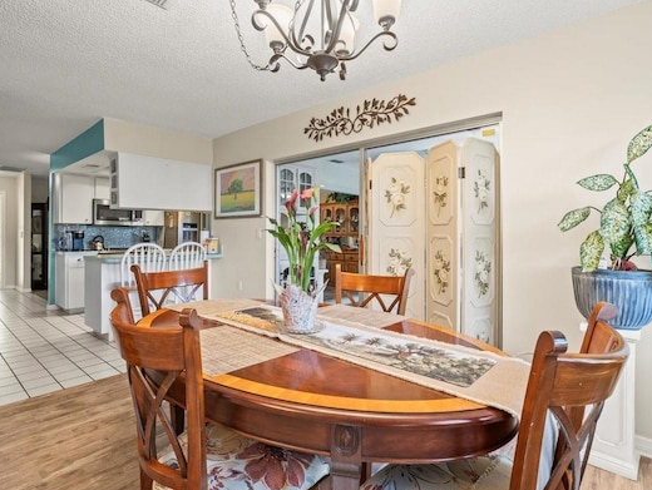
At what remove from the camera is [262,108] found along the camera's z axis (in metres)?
3.76

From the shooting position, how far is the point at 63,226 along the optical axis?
5.89 m

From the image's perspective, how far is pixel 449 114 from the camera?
9.07ft

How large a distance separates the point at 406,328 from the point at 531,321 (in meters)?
1.30

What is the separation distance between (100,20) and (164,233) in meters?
4.70

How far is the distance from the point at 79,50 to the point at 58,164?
380 centimetres

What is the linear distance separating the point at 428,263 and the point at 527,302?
759mm

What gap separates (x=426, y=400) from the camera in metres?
0.90

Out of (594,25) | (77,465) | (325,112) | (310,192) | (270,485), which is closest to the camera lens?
(270,485)

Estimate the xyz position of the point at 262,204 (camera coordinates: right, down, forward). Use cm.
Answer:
(-74, -47, 426)

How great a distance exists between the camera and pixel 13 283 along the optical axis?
7498 mm

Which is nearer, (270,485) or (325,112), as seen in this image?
(270,485)

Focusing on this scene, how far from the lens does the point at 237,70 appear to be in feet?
9.39

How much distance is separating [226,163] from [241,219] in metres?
0.81

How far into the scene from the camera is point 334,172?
4.32 m

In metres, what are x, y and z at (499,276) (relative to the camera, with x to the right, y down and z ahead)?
(1.25, 0.22, 2.70)

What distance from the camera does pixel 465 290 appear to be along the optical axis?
2.67 metres

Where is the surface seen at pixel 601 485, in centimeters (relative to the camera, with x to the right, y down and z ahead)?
(129, 113, 179)

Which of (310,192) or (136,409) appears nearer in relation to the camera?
(136,409)

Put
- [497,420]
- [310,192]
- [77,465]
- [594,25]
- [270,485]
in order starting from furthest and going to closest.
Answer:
[594,25], [77,465], [310,192], [270,485], [497,420]

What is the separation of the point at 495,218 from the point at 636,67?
3.81 ft

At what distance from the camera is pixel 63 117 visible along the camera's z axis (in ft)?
12.8

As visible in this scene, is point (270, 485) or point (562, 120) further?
point (562, 120)
